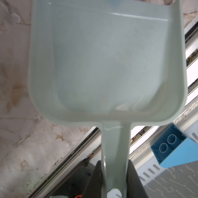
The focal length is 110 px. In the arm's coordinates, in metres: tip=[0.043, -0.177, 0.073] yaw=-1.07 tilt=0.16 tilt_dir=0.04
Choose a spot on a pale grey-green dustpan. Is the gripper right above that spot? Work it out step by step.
Pale grey-green dustpan: at (107, 59)
Going straight down, the gripper lands at: (112, 168)
Gap right in the picture ~ -0.001 m
Gap up in the picture ~ 0.083 m
Picture right, in the arm's axes = (cos(yaw), sin(yaw)) = (cos(-1.07), sin(-1.07)) = (0.480, -0.877)
Picture up, in the arm's axes = (-sin(yaw), cos(yaw)) = (0.877, 0.480)
Move = gap right * picture right + gap up * picture up = -0.001 * (0.480, -0.877) + 0.083 * (0.877, 0.480) = (0.072, 0.041) m
New position = tip + move = (0.043, -0.177) + (0.072, 0.041) = (0.115, -0.136) m
Length of the move = sqrt(0.072**2 + 0.041**2) = 0.083 m
Lined up (within 0.02 m)? 0.083 >= 0.02, so no
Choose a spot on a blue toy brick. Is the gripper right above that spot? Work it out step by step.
Blue toy brick: at (176, 150)
Going straight down, the gripper lands at: (112, 168)
Gap right in the picture ~ 0.081 m
Gap up in the picture ~ -0.015 m, after correcting for the viewing angle (in raw pixels, the point is above the landing spot)
Picture right, in the arm's axes = (cos(yaw), sin(yaw)) = (cos(-1.07), sin(-1.07)) = (0.480, -0.877)
Picture up, in the arm's axes = (-sin(yaw), cos(yaw)) = (0.877, 0.480)
Move = gap right * picture right + gap up * picture up = 0.081 * (0.480, -0.877) + (-0.015) * (0.877, 0.480) = (0.026, -0.078) m
New position = tip + move = (0.043, -0.177) + (0.026, -0.078) = (0.069, -0.255) m
Length of the move = sqrt(0.026**2 + (-0.078)**2) = 0.082 m
Lined up (within 0.02 m)? 0.082 >= 0.02, so no
